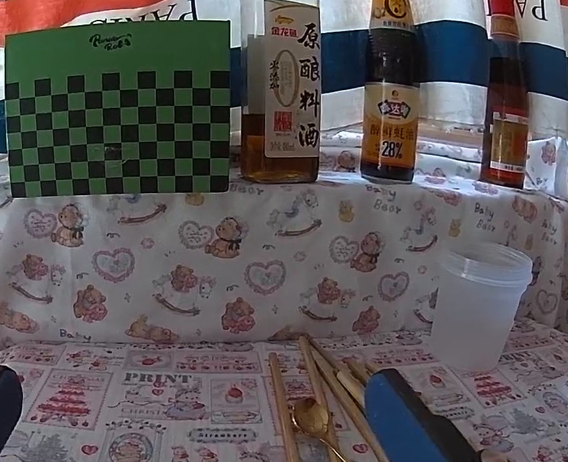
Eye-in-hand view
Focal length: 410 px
depth to the spot at pixel (131, 312): 13.1 inches
range delta the spot at pixel (453, 134) minus the spot at pixel (153, 186): 10.3 inches
the spot at pixel (305, 351) distance from the spot at pixel (129, 400): 6.3 inches
range to the spot at pixel (305, 351): 13.9 inches
the spot at pixel (24, 249) depth estimate: 11.6 inches
